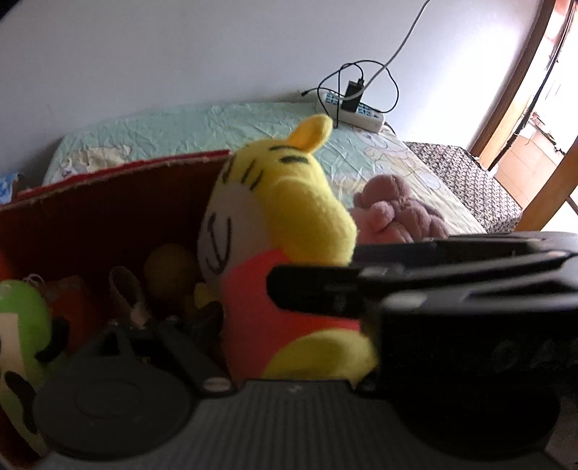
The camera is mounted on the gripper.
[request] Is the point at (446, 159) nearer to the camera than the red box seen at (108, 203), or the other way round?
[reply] the red box seen at (108, 203)
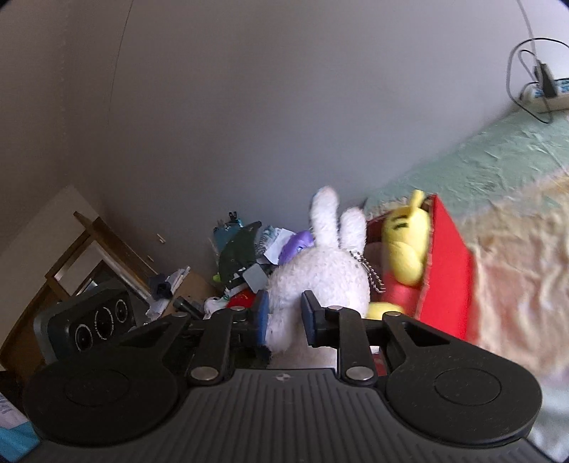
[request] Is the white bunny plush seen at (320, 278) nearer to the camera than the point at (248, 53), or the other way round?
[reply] the white bunny plush seen at (320, 278)
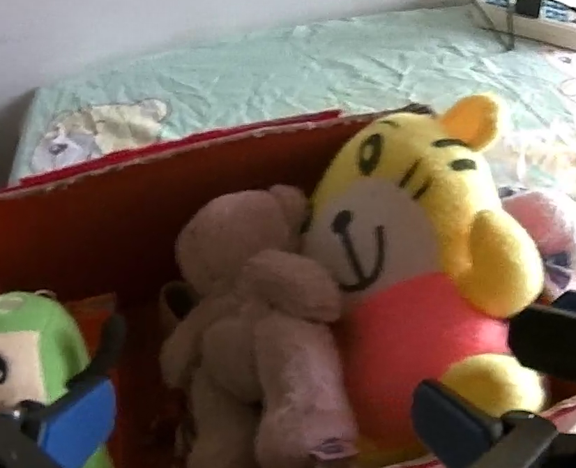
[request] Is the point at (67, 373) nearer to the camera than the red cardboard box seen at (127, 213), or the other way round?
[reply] the point at (67, 373)
